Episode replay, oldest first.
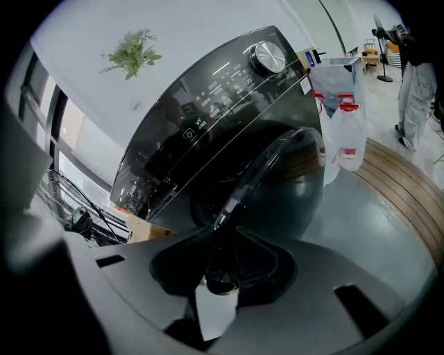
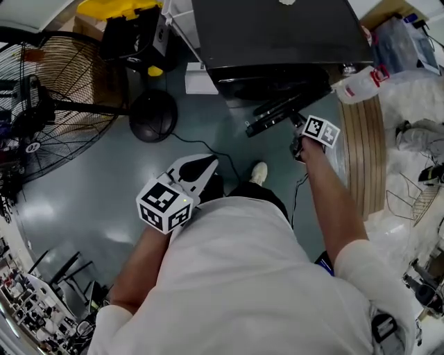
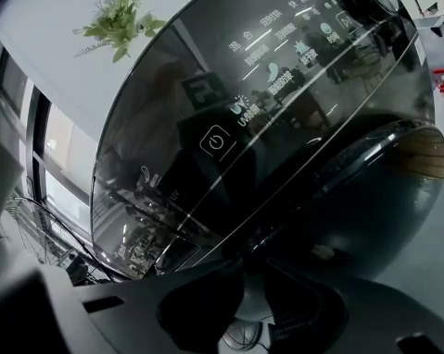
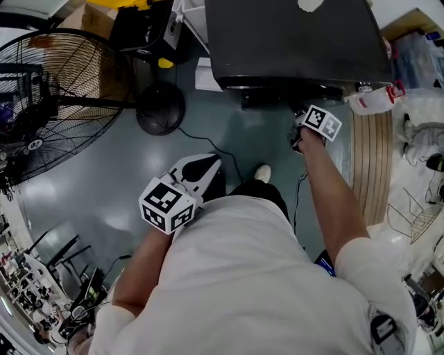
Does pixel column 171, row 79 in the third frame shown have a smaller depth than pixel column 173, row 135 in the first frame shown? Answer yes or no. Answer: yes
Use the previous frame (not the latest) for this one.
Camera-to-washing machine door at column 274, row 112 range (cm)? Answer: ~8.0 cm
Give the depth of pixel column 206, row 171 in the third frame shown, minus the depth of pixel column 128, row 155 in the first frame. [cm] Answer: -5.6 cm
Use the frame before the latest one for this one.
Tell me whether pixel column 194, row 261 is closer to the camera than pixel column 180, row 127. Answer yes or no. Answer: no
